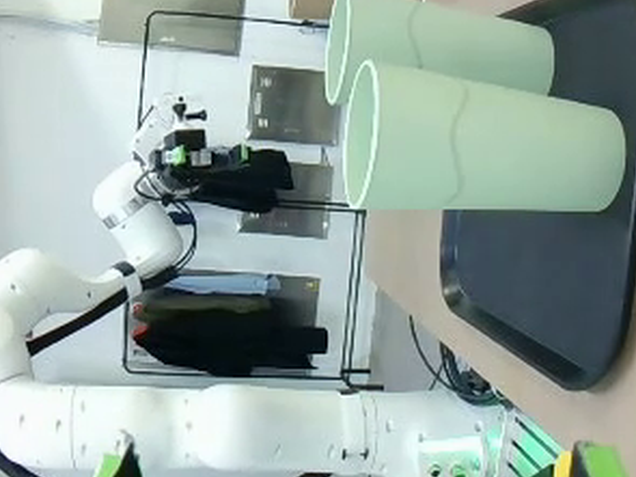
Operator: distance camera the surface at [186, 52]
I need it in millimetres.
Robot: Estimated at 4269 millimetres.
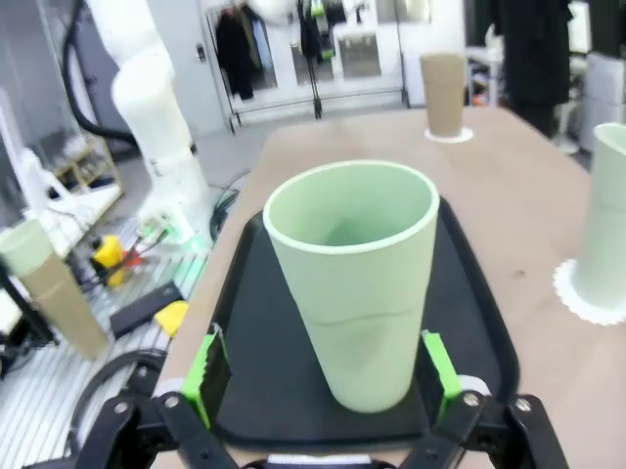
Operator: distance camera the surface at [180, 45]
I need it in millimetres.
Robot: Estimated at 3326 millimetres.
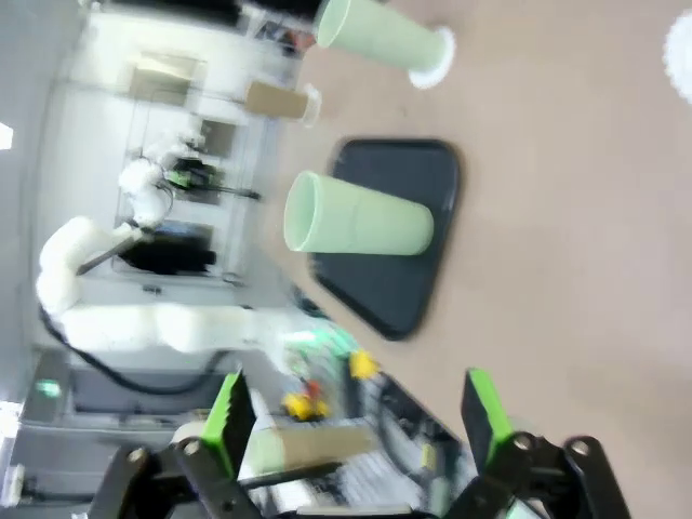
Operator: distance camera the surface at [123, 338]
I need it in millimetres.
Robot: Estimated at 784 millimetres.
